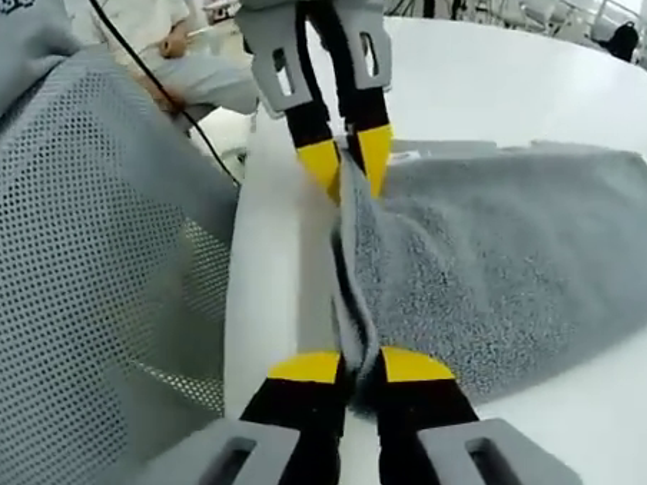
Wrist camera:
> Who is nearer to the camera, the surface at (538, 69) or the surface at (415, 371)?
the surface at (415, 371)
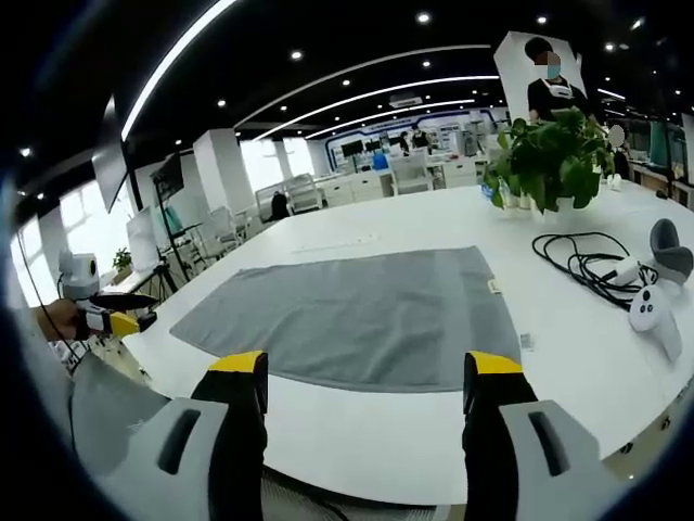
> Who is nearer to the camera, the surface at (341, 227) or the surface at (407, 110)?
the surface at (341, 227)
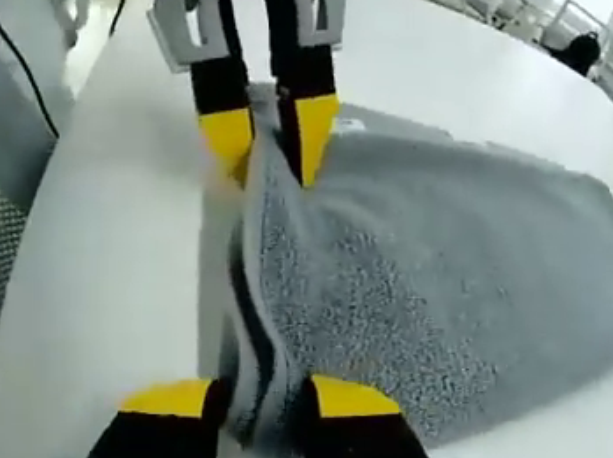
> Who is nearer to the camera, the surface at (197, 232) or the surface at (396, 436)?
the surface at (396, 436)
